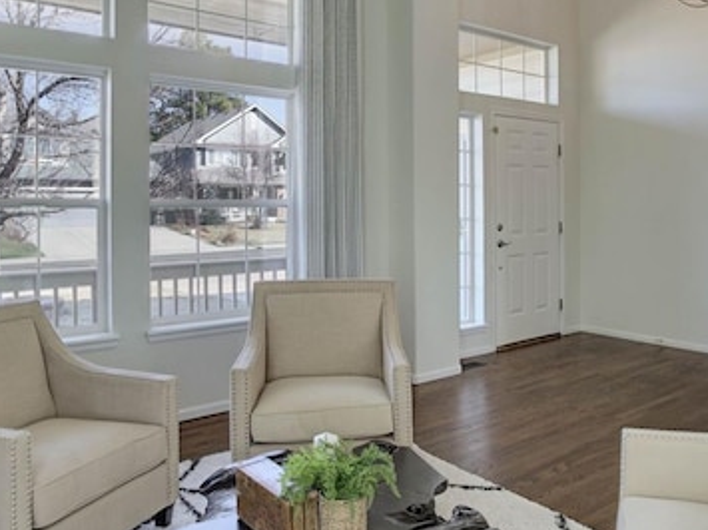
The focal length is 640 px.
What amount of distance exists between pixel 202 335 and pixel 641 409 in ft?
9.09

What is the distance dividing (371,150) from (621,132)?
2.66m

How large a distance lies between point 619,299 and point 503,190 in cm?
160

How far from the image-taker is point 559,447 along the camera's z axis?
133 inches

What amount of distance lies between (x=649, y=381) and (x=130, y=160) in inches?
149

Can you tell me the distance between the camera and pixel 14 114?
3509mm

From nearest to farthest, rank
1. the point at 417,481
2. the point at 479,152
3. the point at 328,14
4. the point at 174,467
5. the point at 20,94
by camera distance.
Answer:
1. the point at 417,481
2. the point at 174,467
3. the point at 20,94
4. the point at 328,14
5. the point at 479,152

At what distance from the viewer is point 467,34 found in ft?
17.3

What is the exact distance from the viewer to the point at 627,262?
230 inches

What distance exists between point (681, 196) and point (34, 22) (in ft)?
16.4

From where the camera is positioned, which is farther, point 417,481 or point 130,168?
point 130,168

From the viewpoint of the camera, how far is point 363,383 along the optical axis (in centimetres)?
305

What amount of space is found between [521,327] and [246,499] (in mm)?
4415

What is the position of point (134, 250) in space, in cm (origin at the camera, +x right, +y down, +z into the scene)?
(-126, -10, 382)

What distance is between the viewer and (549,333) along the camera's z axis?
604 cm

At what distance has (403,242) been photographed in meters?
4.70

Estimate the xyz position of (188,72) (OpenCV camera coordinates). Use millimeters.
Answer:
(-996, -1175, 3895)

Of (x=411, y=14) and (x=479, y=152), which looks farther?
(x=479, y=152)

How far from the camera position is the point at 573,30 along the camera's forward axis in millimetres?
5987

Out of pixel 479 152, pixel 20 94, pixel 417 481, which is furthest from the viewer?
pixel 479 152

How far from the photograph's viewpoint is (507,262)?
18.6 ft

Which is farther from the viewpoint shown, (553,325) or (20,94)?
(553,325)

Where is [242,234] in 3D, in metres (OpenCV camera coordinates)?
(-0.72, -0.21, 4.29)
